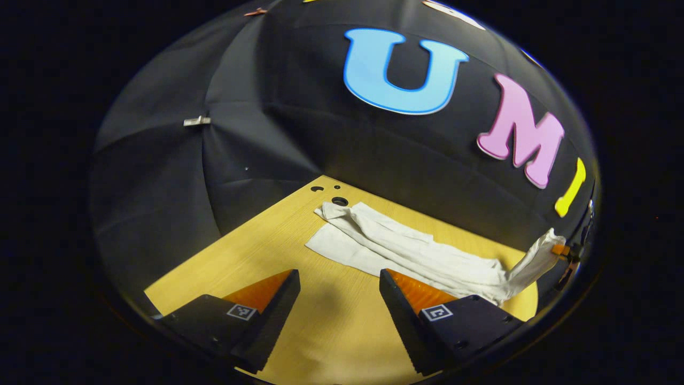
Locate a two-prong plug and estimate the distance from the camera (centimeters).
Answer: I can't find the two-prong plug in this picture.
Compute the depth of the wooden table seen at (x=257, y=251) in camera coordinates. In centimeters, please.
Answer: 31cm.
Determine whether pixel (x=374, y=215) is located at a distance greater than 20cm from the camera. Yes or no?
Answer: Yes.
